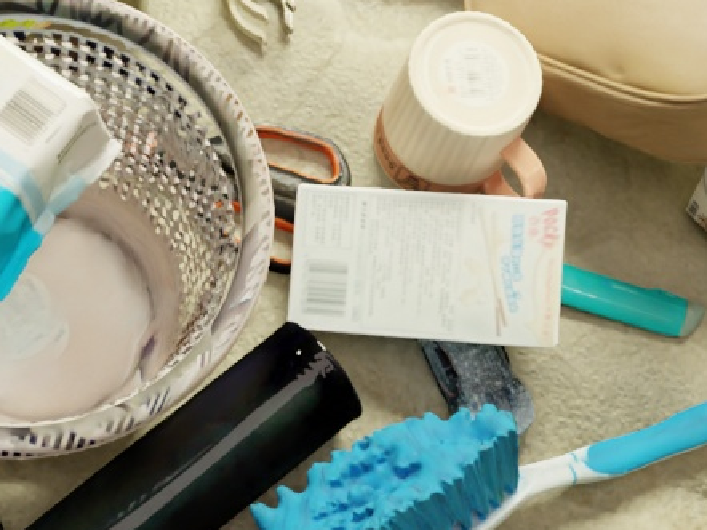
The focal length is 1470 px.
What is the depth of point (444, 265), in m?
0.831
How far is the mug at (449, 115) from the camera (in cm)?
87.0
